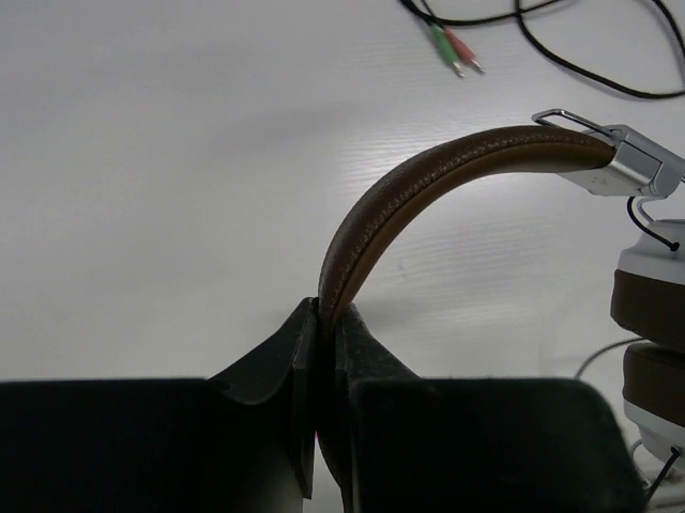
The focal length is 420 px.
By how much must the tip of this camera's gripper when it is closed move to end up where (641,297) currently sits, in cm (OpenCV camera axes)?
(11.5, -0.3, 0.3)

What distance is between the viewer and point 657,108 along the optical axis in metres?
0.350

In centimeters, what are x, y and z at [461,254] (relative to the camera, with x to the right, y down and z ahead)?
(9.4, -0.6, 33.8)

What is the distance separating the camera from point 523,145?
0.119m

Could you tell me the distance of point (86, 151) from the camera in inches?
13.14

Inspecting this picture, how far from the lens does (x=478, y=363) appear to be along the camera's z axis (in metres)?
0.333

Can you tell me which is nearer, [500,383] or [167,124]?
[500,383]

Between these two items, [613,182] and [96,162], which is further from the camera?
[96,162]

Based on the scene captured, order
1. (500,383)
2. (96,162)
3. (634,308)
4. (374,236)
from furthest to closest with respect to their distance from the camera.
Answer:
(96,162)
(634,308)
(374,236)
(500,383)

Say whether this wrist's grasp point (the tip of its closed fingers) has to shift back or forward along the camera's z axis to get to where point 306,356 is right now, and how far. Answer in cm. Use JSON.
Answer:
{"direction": "back", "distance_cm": 5.5}

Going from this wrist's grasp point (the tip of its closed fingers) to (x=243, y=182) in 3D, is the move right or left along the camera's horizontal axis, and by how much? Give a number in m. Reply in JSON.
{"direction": "left", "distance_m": 0.076}

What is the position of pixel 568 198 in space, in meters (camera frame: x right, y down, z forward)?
(0.184, -0.053, 0.344)

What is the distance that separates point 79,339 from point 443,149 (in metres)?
0.327

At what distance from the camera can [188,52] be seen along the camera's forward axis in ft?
1.119

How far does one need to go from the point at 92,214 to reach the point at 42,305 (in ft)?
0.265

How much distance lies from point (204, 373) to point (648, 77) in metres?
0.441

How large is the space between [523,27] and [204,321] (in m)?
0.357

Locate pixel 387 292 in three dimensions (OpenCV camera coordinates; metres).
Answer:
(0.034, 0.024, 0.335)

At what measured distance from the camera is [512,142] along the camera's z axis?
0.118 meters

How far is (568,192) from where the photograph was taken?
34.4 centimetres

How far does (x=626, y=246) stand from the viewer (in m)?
0.342

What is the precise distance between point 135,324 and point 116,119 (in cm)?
16.6

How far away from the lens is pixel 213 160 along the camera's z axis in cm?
33.6

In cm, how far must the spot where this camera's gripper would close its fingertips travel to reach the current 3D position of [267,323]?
19.2

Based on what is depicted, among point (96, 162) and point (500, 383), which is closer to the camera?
point (500, 383)

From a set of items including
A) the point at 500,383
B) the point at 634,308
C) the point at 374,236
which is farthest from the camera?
the point at 634,308

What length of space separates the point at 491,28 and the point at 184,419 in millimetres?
403
